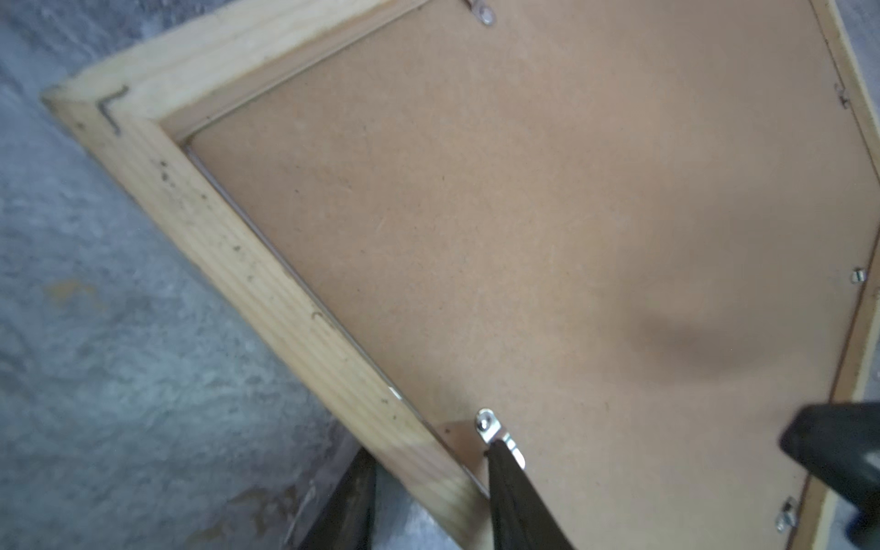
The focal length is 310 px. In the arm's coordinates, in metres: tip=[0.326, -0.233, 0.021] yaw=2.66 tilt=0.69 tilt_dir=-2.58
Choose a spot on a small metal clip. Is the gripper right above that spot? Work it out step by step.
Small metal clip: at (490, 428)
Where the gripper would land: (429, 460)
Error right in the image ~ 0.023 m
Error up in the image ~ 0.005 m
Image right, in the arm's axes = (cos(yaw), sin(yaw)) = (cos(2.66), sin(2.66)) = (-0.886, 0.463)
Image up, in the arm's axes = (-sin(yaw), cos(yaw)) = (-0.463, -0.886)
Move = error right * image right + error up * image up = 0.023 * (-0.886, 0.463) + 0.005 * (-0.463, -0.886) = (-0.023, 0.006) m
Goal = tip + move = (0.326, -0.233) + (-0.023, 0.006) = (0.303, -0.227) m
Distance to move = sqrt((-0.023)**2 + 0.006**2) = 0.024 m
Lined up (within 0.02 m)? 0.024 >= 0.02, so no
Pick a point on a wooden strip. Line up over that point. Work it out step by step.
Wooden strip: at (139, 155)
Where the gripper would land: (429, 460)
Error right in the image ~ -0.072 m
Error up in the image ~ 0.074 m
Image right, in the arm's axes = (cos(yaw), sin(yaw)) = (cos(2.66), sin(2.66)) = (-0.886, 0.463)
Image up, in the arm's axes = (-sin(yaw), cos(yaw)) = (-0.463, -0.886)
Move = error right * image right + error up * image up = -0.072 * (-0.886, 0.463) + 0.074 * (-0.463, -0.886) = (0.030, -0.099) m
Goal = tip + move = (0.326, -0.233) + (0.030, -0.099) = (0.356, -0.332) m
Distance to move = sqrt(0.030**2 + (-0.099)**2) = 0.103 m
Already lined up (within 0.02 m)? 0.103 >= 0.02, so no
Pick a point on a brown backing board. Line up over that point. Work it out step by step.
Brown backing board: at (573, 199)
Where the gripper would land: (429, 460)
Error right in the image ~ 0.064 m
Error up in the image ~ 0.085 m
Image right, in the arm's axes = (cos(yaw), sin(yaw)) = (cos(2.66), sin(2.66)) = (-0.886, 0.463)
Image up, in the arm's axes = (-sin(yaw), cos(yaw)) = (-0.463, -0.886)
Move = error right * image right + error up * image up = 0.064 * (-0.886, 0.463) + 0.085 * (-0.463, -0.886) = (-0.096, -0.046) m
Goal = tip + move = (0.326, -0.233) + (-0.096, -0.046) = (0.230, -0.279) m
Distance to move = sqrt((-0.096)**2 + (-0.046)**2) = 0.106 m
Already lined up (within 0.02 m)? 0.106 >= 0.02, so no
